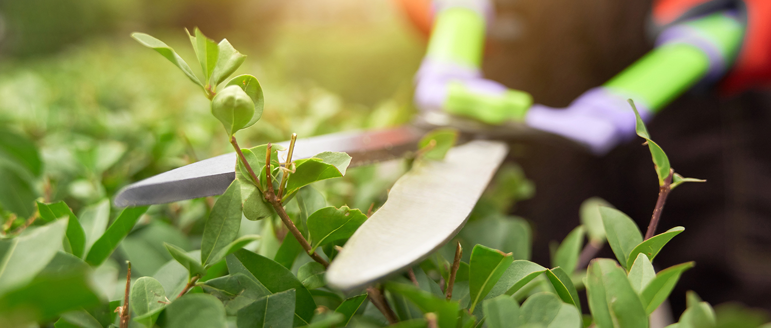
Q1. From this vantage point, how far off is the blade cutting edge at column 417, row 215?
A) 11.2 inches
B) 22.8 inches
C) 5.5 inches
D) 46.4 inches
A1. A) 11.2 inches

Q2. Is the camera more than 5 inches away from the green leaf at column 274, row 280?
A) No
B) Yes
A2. B) Yes

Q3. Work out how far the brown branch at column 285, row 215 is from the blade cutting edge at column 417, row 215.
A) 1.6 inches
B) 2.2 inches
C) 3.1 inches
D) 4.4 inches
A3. C) 3.1 inches

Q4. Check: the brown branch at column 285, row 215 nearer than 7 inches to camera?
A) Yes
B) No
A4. B) No

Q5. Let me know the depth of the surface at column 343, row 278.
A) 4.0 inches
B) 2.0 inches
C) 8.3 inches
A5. C) 8.3 inches

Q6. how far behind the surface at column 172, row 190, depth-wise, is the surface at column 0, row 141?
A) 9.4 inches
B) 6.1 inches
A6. B) 6.1 inches

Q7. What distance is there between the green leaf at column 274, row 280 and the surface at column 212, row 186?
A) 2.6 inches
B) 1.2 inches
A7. A) 2.6 inches

